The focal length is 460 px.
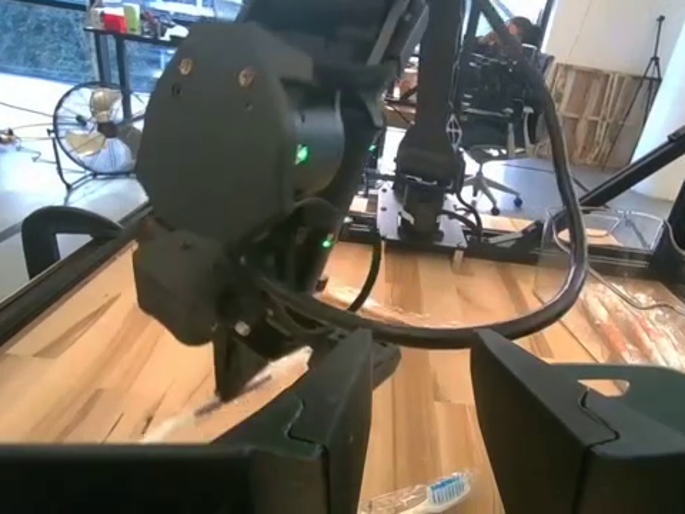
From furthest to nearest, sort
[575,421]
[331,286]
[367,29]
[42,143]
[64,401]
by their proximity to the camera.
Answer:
[42,143] > [331,286] > [64,401] > [367,29] > [575,421]

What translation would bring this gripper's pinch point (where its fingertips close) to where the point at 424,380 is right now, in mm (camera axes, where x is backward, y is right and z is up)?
(-296, 53, -89)

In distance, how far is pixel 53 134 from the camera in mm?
3076

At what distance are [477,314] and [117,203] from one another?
2.851 m

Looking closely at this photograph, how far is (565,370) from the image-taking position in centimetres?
31.1

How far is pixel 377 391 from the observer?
38.6 centimetres

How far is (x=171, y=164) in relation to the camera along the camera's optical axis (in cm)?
17.9

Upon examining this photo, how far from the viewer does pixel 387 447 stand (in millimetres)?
335

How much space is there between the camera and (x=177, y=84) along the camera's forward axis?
173mm

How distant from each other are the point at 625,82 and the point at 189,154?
5085mm

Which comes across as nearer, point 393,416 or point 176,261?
point 176,261

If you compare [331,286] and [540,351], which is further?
[331,286]

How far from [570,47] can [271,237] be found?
4.781m

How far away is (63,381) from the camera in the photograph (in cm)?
37.1

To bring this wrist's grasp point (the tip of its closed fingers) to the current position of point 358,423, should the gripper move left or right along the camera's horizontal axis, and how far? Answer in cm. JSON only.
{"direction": "left", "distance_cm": 1.8}

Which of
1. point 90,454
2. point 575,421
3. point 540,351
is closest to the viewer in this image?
point 90,454

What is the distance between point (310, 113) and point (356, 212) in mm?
515

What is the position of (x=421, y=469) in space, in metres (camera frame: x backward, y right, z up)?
(-0.320, 0.056, -0.150)

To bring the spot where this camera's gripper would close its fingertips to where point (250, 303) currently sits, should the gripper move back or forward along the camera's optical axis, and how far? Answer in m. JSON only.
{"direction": "forward", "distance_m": 0.120}

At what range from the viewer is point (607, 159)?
444.0 cm

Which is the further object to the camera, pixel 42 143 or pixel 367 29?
pixel 42 143

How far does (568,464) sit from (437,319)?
1.452ft

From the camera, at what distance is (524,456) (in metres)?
0.073

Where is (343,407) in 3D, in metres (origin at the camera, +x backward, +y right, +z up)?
(-0.067, 0.000, -0.022)

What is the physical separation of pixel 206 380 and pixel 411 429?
169 mm

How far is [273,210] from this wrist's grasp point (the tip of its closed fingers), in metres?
0.087

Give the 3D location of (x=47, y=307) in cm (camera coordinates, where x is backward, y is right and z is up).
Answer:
(-45.3, -27.1, -4.7)
